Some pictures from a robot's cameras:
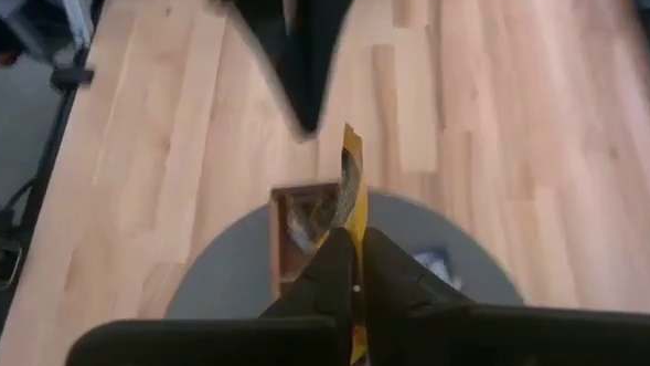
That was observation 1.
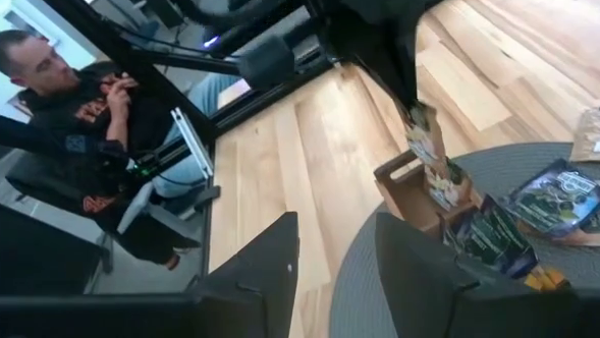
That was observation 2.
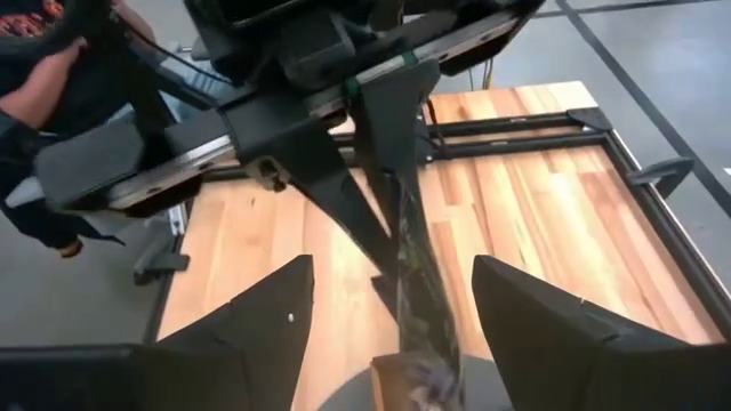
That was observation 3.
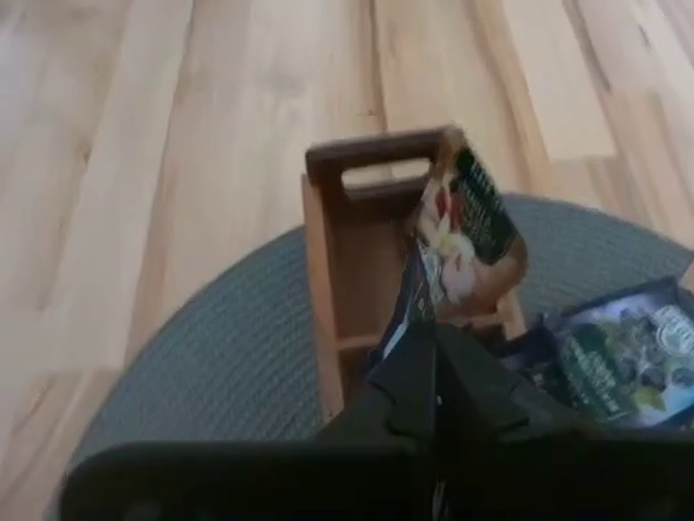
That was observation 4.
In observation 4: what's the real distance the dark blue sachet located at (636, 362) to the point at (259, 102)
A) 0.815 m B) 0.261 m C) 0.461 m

B

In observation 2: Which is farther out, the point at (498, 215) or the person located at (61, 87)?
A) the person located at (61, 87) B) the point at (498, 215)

A

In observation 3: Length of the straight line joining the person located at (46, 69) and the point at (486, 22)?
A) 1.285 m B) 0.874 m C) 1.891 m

A

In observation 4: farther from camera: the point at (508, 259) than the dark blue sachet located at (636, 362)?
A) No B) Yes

A

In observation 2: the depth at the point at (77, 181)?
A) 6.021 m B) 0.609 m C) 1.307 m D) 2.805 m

C

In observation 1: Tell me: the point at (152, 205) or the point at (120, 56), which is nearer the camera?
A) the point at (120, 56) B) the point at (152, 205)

B

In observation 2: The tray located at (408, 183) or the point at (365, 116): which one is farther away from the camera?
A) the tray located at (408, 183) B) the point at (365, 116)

B

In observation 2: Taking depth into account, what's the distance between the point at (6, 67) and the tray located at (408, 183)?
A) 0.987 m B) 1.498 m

B

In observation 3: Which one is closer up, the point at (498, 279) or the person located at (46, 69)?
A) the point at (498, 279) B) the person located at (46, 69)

A

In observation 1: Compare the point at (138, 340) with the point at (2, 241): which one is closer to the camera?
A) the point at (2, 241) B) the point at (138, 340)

B

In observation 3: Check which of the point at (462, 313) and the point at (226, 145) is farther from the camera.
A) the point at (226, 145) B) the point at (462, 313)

B

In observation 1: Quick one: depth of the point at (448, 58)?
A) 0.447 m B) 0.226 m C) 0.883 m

A

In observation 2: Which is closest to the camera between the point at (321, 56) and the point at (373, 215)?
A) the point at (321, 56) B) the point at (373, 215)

B

